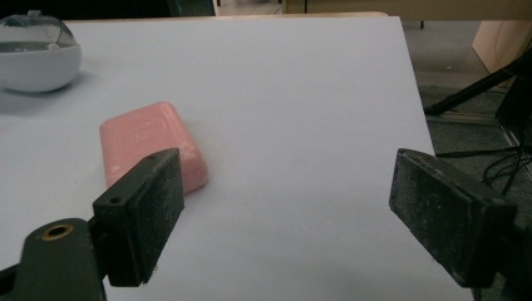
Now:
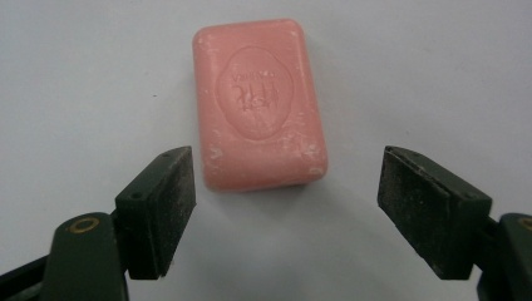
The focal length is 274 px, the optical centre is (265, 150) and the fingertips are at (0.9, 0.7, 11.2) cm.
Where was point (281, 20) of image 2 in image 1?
[157, 103]
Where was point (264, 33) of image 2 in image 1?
[146, 109]
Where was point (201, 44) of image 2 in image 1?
[104, 126]
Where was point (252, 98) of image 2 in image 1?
[140, 138]
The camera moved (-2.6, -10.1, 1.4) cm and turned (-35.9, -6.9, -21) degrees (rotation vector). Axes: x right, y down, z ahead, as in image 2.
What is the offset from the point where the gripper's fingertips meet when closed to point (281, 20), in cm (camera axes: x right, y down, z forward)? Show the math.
Same point in image 1: (157, 103)
Lens distortion: small
With the camera's turn undone = (157, 103) rotated by (35.9, 6.9, 21) degrees = (228, -171)
Parallax in y = -171 - 20 = -191 px
Pixels from centre = -171 - 150 = -321 px
Depth = (focal length · move down - pixels from centre · move ahead) / parallax = (274 · (-10.1) - (-321) · 1.4) / (-191) = (-2767.4 - (-449.4)) / (-191) = -2318 / (-191) = 12.1 cm
Right of the camera = (x - centre x) · depth / focal length = (281 - 265) · 12.1 / 274 = 0.7 cm
Down from the camera = (y - centre y) · depth / focal length = (20 - 150) · 12.1 / 274 = -5.7 cm
Offset = (right, down, depth) - fingertips = (0.7, -5.7, 12.1) - (0.9, 0.7, 11.2) = (-0.2, -6.4, 0.9) cm
Between the fingers? no
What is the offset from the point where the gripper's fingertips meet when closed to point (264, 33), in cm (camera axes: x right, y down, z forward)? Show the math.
Same point in image 1: (146, 109)
Lens distortion: small
With the camera's turn undone = (146, 109) rotated by (35.9, 6.9, 21) degrees = (212, -165)
Parallax in y = -165 - 33 = -198 px
Pixels from centre = -165 - 150 = -315 px
Depth = (focal length · move down - pixels from centre · move ahead) / parallax = (274 · (-10.1) - (-315) · 1.4) / (-198) = (-2767.4 - (-441)) / (-198) = -2326.4 / (-198) = 11.7 cm
Right of the camera = (x - centre x) · depth / focal length = (264 - 265) · 11.7 / 274 = 0.0 cm
Down from the camera = (y - centre y) · depth / focal length = (33 - 150) · 11.7 / 274 = -5.0 cm
Offset = (right, down, depth) - fingertips = (0.0, -5.0, 11.7) - (0.9, 0.7, 11.2) = (-0.9, -5.7, 0.5) cm
Between the fingers? no
